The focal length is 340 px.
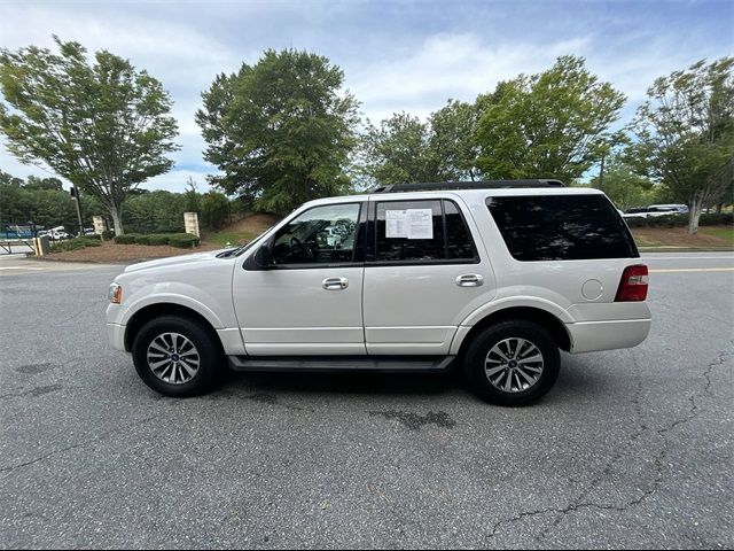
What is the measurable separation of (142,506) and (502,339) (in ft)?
9.17

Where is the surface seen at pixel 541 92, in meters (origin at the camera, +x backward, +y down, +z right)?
(-18.67, -9.99, 9.55)

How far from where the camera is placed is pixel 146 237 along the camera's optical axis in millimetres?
19516

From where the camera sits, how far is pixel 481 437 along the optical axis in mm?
2613

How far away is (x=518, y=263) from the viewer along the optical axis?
2.91 m

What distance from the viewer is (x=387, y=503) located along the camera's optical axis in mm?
2033

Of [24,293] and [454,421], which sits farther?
[24,293]

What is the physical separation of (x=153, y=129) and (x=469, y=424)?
2452 centimetres

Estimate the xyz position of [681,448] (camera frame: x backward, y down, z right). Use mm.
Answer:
(-2475, 1250, 2279)

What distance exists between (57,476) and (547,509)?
3115 millimetres

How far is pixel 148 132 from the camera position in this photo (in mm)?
20188

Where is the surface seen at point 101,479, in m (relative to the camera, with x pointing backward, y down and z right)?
(-2.25, 1.34, -1.74)

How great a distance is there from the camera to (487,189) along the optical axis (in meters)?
3.11

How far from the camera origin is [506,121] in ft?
63.7

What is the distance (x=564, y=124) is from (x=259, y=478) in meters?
22.2

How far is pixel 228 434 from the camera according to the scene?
8.87ft

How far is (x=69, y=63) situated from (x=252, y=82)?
1032cm

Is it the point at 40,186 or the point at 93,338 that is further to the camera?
the point at 40,186

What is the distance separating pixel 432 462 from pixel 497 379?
1.02 metres

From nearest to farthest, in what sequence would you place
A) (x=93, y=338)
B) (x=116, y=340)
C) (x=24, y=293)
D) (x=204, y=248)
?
1. (x=116, y=340)
2. (x=93, y=338)
3. (x=24, y=293)
4. (x=204, y=248)

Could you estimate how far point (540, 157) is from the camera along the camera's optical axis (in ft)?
63.7

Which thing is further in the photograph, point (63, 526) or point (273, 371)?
point (273, 371)

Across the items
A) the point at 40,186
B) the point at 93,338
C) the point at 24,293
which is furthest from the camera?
the point at 40,186
